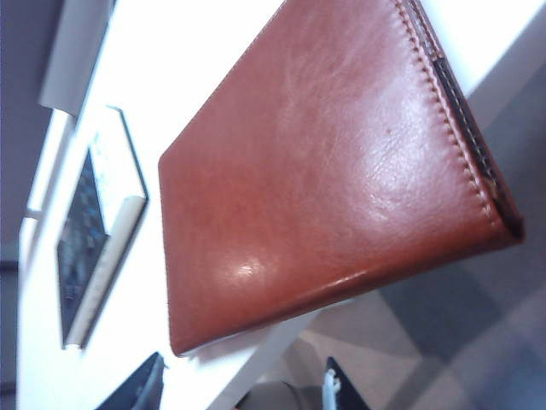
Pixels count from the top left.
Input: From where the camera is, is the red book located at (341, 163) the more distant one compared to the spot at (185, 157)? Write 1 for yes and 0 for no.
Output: 0
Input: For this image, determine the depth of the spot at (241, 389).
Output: About 24.8 centimetres.
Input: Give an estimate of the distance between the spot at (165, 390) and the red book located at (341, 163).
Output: About 23.9 centimetres.
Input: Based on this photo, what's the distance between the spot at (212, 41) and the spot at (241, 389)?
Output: About 25.3 centimetres.
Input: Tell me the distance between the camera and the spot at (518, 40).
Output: About 13.1 centimetres.
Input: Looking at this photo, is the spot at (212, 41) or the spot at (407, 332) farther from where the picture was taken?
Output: The spot at (407, 332).
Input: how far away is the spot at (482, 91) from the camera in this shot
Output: About 14.1 centimetres.
